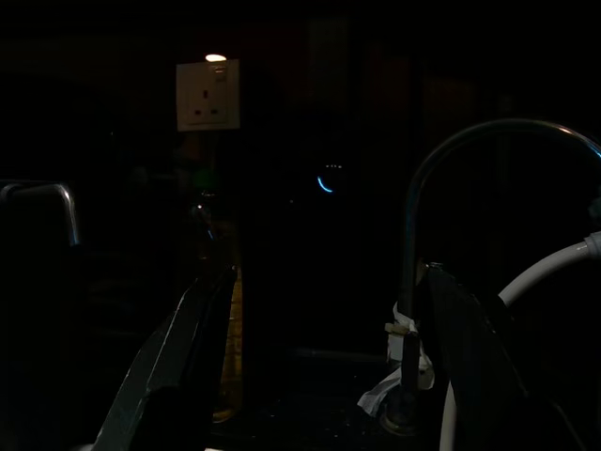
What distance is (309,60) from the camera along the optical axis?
435 mm

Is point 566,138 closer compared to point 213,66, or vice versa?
point 566,138

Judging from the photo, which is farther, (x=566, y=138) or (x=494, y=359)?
(x=566, y=138)

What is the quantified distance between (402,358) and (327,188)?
7.99 inches

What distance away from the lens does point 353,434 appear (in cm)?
38.9

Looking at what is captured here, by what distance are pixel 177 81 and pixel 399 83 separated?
264mm

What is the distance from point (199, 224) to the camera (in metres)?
0.40

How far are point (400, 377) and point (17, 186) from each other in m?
0.36

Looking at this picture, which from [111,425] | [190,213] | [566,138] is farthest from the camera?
[190,213]

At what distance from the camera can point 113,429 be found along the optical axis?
0.06 meters

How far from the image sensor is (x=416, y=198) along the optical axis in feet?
1.13

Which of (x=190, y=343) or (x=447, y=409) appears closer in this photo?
(x=190, y=343)

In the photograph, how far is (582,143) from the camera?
269 millimetres

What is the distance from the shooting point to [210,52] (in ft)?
1.47

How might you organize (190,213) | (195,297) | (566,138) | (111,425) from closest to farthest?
1. (111,425)
2. (195,297)
3. (566,138)
4. (190,213)

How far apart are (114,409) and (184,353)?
14 mm

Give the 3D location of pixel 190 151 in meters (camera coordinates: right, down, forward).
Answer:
(-0.140, -0.083, 0.461)

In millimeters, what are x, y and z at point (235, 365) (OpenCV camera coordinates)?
(-76, 162, 416)

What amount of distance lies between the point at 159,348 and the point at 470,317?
6.7 centimetres

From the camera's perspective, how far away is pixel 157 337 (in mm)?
77

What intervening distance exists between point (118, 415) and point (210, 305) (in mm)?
27

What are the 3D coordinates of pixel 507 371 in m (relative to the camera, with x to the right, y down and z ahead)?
(0.038, 0.028, 0.070)

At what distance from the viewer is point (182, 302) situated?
0.280ft
